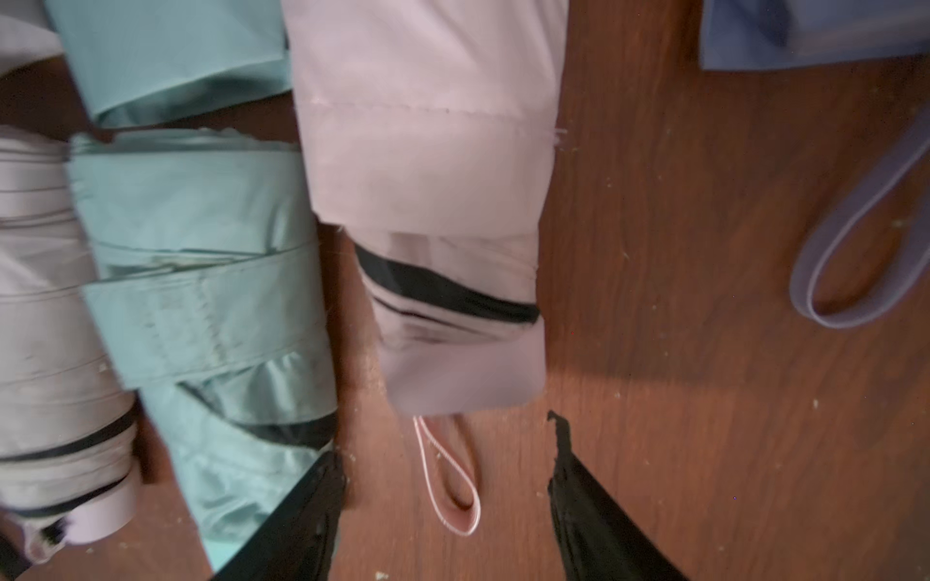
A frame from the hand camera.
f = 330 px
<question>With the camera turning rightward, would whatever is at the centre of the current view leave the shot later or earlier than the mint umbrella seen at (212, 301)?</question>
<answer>Later.</answer>
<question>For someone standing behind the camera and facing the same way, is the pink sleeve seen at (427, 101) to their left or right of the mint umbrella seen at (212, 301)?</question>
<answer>Right.</answer>
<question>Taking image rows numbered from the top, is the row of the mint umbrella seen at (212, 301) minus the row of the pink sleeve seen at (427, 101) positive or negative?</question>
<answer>Positive.</answer>
